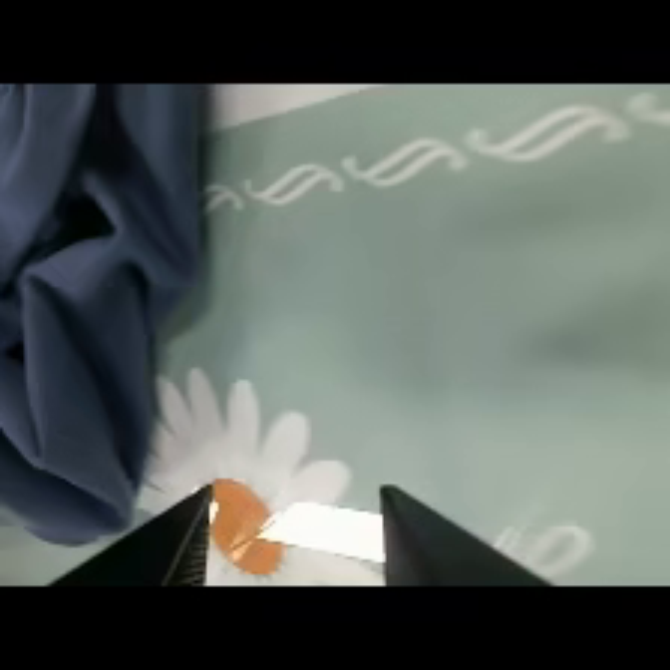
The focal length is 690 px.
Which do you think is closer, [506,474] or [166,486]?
[506,474]

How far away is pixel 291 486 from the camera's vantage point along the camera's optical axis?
0.237 metres

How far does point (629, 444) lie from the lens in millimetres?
162

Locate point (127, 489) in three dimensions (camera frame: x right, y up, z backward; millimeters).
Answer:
(-66, -47, -278)

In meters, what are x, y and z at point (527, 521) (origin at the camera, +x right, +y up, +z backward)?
(0.064, -0.040, -0.185)

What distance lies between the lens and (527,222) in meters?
0.159

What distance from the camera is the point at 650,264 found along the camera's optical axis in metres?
0.147

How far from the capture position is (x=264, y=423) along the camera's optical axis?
0.235 m

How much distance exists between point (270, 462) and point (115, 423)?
68 millimetres

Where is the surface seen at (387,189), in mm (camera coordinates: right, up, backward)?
(25, 47, -178)

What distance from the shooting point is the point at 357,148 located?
178mm

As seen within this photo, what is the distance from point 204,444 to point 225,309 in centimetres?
5.8

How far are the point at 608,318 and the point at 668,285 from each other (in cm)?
1.4

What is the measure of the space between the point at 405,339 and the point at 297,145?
62mm

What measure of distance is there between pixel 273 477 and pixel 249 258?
0.256 ft

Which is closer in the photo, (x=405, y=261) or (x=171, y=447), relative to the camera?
(x=405, y=261)

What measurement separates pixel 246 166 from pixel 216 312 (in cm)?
5.1

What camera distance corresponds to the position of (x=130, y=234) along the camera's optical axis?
0.221m

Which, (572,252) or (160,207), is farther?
(160,207)

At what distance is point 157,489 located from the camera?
0.950 feet

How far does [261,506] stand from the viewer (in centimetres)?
25.1
